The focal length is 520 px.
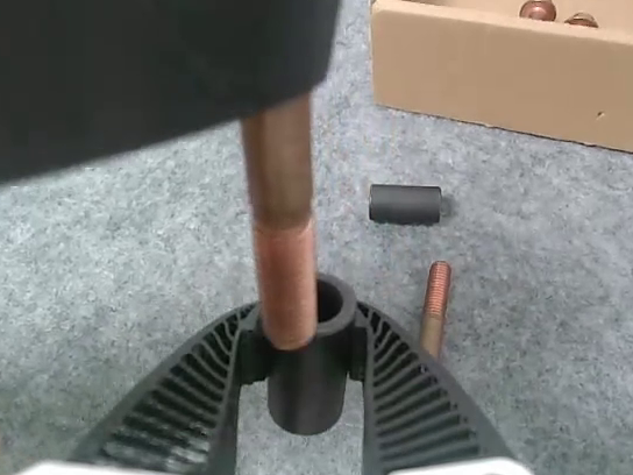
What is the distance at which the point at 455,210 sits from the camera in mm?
262

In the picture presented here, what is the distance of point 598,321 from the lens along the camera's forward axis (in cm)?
22.6

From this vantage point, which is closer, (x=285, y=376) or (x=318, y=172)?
(x=285, y=376)

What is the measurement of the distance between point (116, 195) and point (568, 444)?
0.812 ft

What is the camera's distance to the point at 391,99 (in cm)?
29.6

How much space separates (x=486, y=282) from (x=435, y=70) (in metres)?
0.114

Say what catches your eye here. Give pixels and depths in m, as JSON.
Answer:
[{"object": "loose bolt", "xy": [434, 307], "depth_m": 0.229}, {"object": "black sleeve", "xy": [304, 392], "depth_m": 0.122}, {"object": "loose sleeve", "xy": [403, 201], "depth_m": 0.250}]

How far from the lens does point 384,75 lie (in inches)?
11.24

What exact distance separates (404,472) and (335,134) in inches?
9.28

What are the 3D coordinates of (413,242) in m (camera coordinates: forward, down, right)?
(0.256, 0.003, 0.048)

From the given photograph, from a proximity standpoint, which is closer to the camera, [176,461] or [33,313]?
[176,461]

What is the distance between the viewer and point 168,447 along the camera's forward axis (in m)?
0.084

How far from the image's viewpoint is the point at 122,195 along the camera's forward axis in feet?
0.954

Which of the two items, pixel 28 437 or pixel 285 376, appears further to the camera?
pixel 28 437

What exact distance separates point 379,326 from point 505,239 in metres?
0.156

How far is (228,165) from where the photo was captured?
29.3 cm

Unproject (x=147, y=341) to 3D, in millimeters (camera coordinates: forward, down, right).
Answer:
(246, 48, -77)

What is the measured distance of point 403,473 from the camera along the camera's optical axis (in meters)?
0.078
